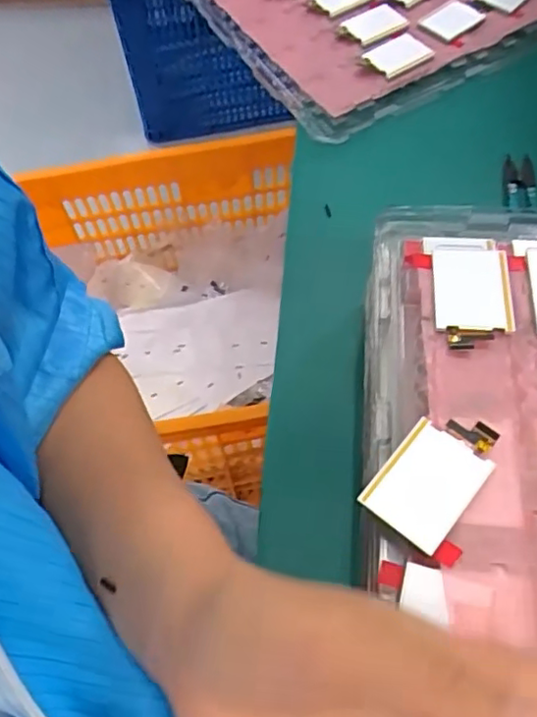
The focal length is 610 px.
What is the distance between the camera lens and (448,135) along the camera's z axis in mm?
496

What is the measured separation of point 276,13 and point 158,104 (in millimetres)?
1013

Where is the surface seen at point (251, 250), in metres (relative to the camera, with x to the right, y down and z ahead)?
(-0.031, -0.194, 1.097)

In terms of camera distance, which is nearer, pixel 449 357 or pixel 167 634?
pixel 167 634

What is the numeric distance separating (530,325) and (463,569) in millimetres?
118

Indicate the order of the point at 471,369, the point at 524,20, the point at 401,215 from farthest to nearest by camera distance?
the point at 524,20, the point at 401,215, the point at 471,369

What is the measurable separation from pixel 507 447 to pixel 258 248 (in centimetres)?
87.3

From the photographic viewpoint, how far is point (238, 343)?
0.988 m

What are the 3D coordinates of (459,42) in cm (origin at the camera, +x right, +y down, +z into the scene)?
(15.6, -25.8, 50.5)

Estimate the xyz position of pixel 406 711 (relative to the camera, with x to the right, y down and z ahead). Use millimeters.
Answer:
(40, 102, 177)

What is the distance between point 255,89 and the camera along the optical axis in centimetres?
143.7

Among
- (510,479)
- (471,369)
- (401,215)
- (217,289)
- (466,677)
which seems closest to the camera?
(466,677)

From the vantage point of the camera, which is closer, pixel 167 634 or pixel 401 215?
pixel 167 634

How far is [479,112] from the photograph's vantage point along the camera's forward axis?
50.0cm

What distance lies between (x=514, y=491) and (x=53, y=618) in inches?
7.17

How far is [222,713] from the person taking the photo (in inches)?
6.89

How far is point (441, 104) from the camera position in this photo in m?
0.488

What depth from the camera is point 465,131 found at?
500 mm

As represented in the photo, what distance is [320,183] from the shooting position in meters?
0.491

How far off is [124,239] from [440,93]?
668mm

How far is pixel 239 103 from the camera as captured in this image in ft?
4.764

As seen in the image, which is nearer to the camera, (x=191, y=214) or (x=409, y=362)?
(x=409, y=362)

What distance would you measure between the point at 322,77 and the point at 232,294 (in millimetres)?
563
